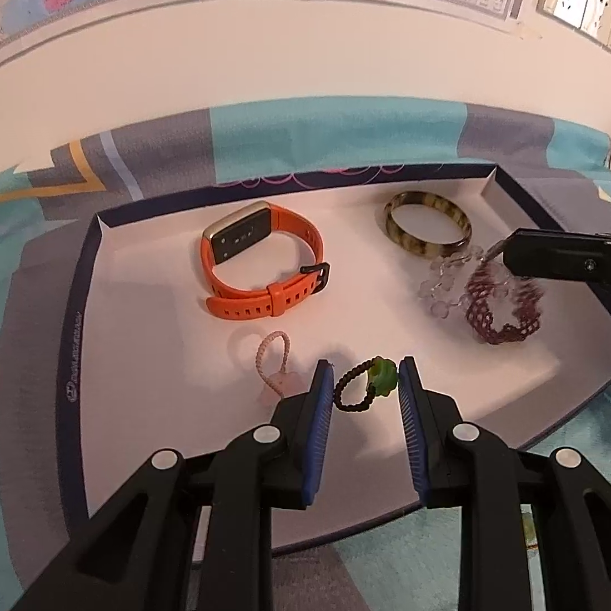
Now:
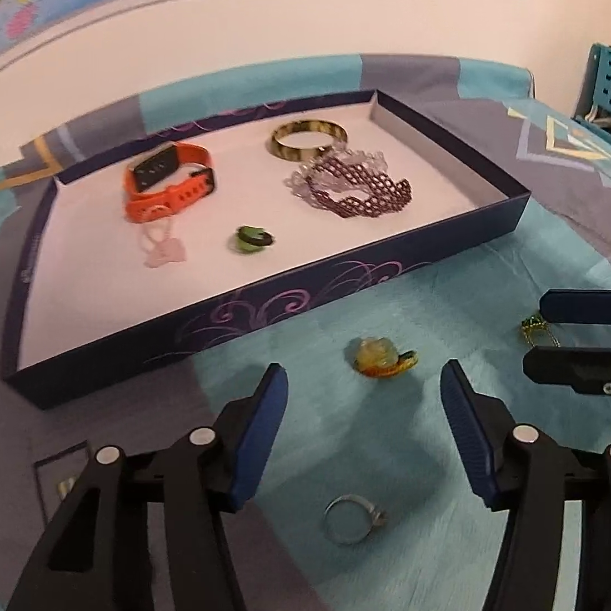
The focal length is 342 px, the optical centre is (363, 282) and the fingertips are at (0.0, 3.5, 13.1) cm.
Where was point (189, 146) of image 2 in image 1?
[289, 213]
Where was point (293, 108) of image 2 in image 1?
[409, 175]
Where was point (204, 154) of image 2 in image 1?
[313, 234]
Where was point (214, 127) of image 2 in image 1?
[316, 185]
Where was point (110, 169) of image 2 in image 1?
[174, 215]
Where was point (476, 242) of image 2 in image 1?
[597, 391]
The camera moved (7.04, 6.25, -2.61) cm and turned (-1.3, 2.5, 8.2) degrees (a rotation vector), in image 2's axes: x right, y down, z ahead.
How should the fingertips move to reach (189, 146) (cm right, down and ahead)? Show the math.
Match in image 1: (289, 213)
Lens distortion: too large to triangulate
Depth ≈ 21.1 cm
Right of the camera ≈ -12.6 cm
Down from the camera ≈ -9.9 cm
From the fingertips = (right, down, depth) - fingertips = (-12.6, -9.9, 21.1) - (0.0, 3.5, 13.1) = (-12.6, -13.4, 8.0) cm
Between the fingers? no
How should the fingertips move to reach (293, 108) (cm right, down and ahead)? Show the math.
Match in image 1: (409, 175)
Lens distortion: too large to triangulate
Depth ≈ 25.7 cm
Right of the camera ≈ -5.9 cm
Down from the camera ≈ -14.6 cm
From the fingertips = (right, down, depth) - fingertips = (-5.9, -14.6, 25.7) - (0.0, 3.5, 13.1) = (-5.9, -18.1, 12.6) cm
Between the fingers? no
